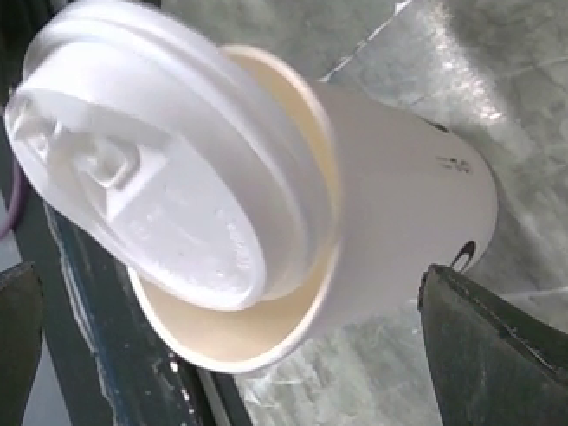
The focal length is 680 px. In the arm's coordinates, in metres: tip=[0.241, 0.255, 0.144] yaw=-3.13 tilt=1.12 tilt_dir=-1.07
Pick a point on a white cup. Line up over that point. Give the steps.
White cup: pixel (411, 189)
Spot straight below the gripper: (232, 279)
Error right in the image ≈ 0.007 m
Error up in the image ≈ 0.022 m
Image right, in the arm's axes = (cos(yaw), sin(yaw)) = (cos(-3.13), sin(-3.13)) = (-1.000, -0.012)
Image up, in the arm's axes = (-sin(yaw), cos(yaw)) = (0.012, -1.000)
Move = error right · image right + error up · image up = 0.007 · (-1.000, -0.012) + 0.022 · (0.012, -1.000) = (-0.007, -0.022) m
Goal = tip + move = (0.241, 0.255) + (-0.007, -0.022) = (0.234, 0.233) m
Distance to move = √((-0.007)² + (-0.022)²) = 0.023 m
Already lined up (within 0.02 m)? 0.023 ≥ 0.02, so no
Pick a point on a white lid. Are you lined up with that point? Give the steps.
White lid: pixel (146, 137)
Spot straight below the gripper: (232, 279)
Error right in the image ≈ -0.003 m
Error up in the image ≈ 0.029 m
Image right, in the arm's axes = (cos(yaw), sin(yaw)) = (cos(-3.13), sin(-3.13)) = (-1.000, -0.012)
Image up, in the arm's axes = (-sin(yaw), cos(yaw)) = (0.012, -1.000)
Move = error right · image right + error up · image up = -0.003 · (-1.000, -0.012) + 0.029 · (0.012, -1.000) = (0.003, -0.029) m
Goal = tip + move = (0.241, 0.255) + (0.003, -0.029) = (0.244, 0.226) m
Distance to move = √(0.003² + (-0.029)²) = 0.029 m
Lined up (within 0.02 m)? 0.029 ≥ 0.02, so no
